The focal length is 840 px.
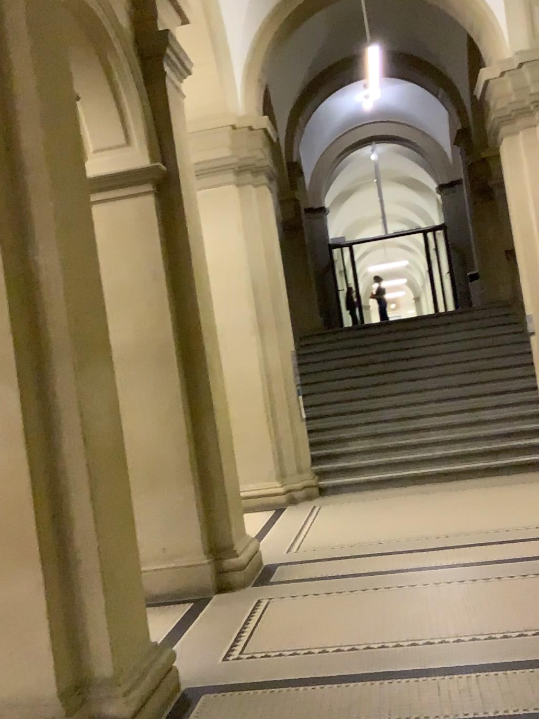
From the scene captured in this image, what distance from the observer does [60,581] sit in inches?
147

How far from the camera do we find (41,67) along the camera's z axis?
394 centimetres

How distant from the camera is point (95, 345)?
3929 mm

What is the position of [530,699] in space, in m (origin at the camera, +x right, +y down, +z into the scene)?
(1.09, 1.41, 3.54)

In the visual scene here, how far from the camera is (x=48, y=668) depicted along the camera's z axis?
359 cm

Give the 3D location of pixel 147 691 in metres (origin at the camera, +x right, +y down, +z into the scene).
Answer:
(-0.56, 1.50, 3.82)

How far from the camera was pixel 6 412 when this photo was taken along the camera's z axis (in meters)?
3.62

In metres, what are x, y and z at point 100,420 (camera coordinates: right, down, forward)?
(-0.78, 0.28, 3.85)

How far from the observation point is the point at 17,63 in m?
3.81

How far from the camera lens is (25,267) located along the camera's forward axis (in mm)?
3762

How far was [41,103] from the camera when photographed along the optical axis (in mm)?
3909

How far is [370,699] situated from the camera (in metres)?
3.76
